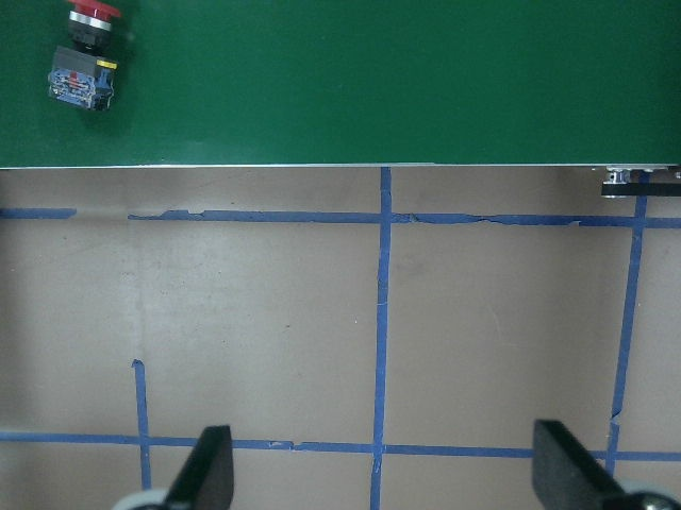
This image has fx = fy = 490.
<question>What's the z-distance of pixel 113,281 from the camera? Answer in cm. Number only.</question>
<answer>49.4</answer>
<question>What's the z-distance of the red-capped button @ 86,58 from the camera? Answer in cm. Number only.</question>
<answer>36.8</answer>
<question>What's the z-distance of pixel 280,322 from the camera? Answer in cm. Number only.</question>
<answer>49.5</answer>
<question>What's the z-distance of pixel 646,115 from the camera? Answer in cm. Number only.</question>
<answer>38.0</answer>
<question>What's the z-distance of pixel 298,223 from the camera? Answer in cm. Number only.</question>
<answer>47.8</answer>
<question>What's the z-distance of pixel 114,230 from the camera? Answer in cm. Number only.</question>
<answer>48.6</answer>
